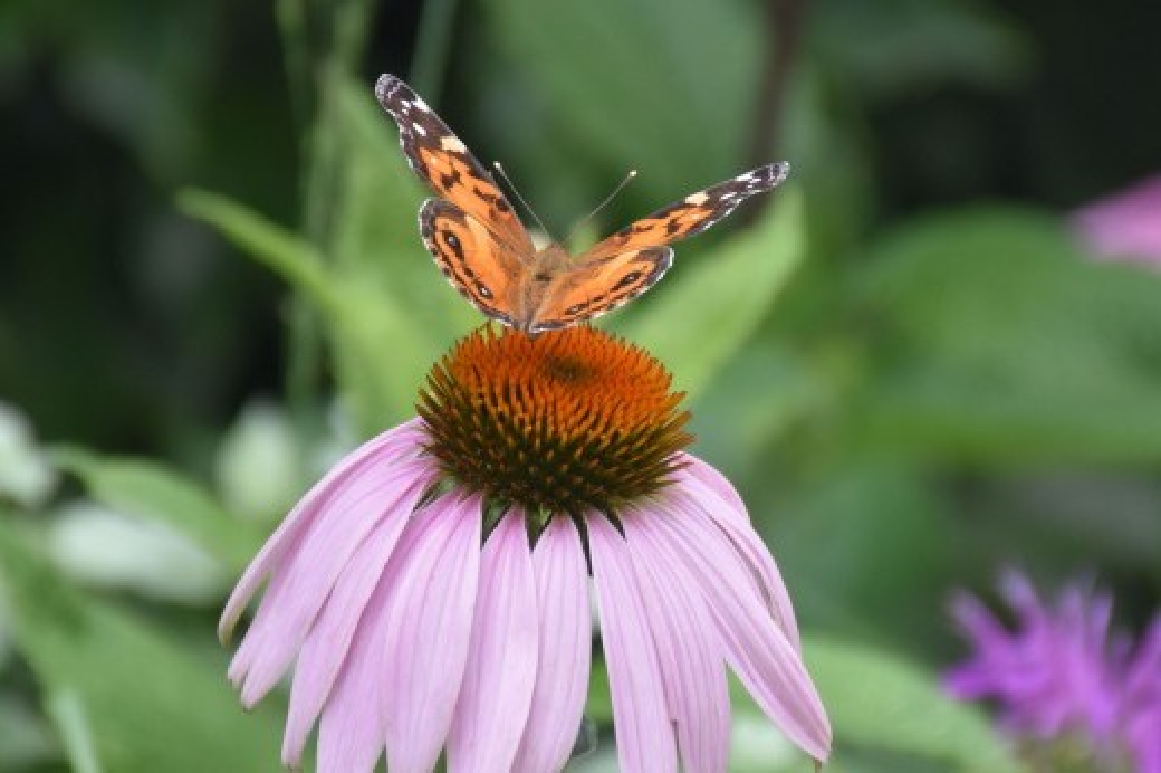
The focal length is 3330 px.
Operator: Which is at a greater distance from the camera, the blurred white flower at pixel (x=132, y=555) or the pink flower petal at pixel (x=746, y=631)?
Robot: the blurred white flower
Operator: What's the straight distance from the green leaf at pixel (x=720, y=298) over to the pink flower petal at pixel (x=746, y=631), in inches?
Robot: roughly 6.2 in
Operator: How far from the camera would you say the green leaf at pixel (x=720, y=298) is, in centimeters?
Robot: roughly 53.2 cm
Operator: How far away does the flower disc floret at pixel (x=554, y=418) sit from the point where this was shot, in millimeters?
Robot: roughly 407 mm
